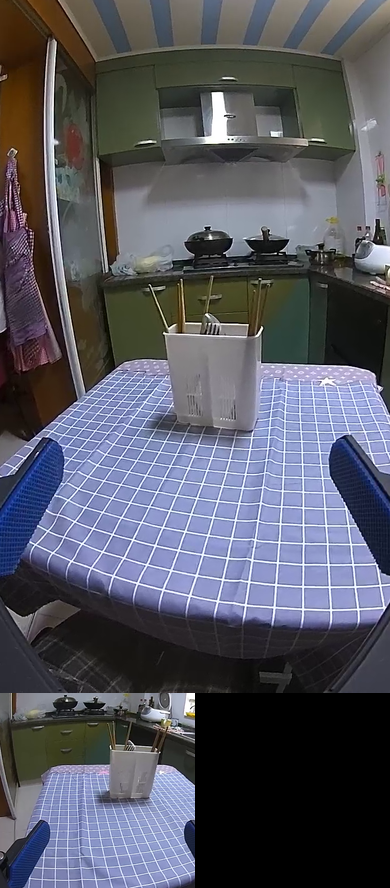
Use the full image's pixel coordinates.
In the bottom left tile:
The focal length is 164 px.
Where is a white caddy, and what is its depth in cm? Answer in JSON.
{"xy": [134, 773], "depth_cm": 47.9}
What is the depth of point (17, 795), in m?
1.634
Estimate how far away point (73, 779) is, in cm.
60.4
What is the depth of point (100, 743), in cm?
203.1
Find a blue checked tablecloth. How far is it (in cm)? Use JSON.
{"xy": [131, 842], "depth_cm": 35.7}
